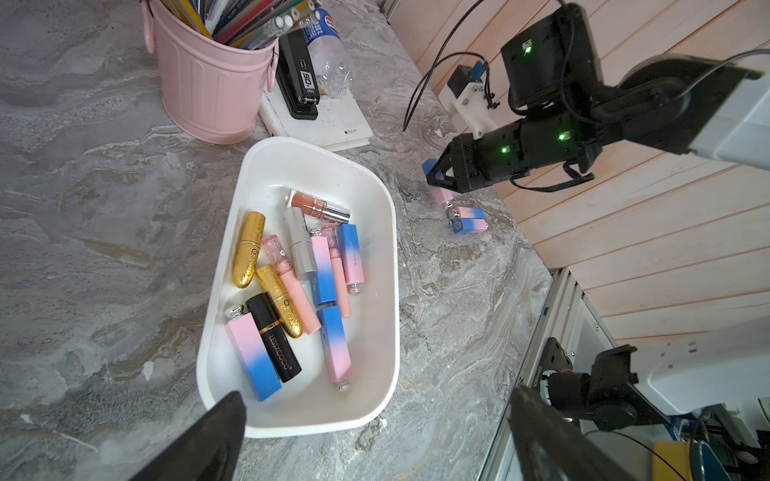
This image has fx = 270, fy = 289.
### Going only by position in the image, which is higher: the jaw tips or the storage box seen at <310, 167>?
the storage box seen at <310, 167>

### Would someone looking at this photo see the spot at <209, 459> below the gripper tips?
yes

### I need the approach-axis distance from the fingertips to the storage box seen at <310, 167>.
about 0.241 m

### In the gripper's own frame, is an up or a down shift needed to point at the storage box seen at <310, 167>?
up

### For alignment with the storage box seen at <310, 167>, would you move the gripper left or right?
left

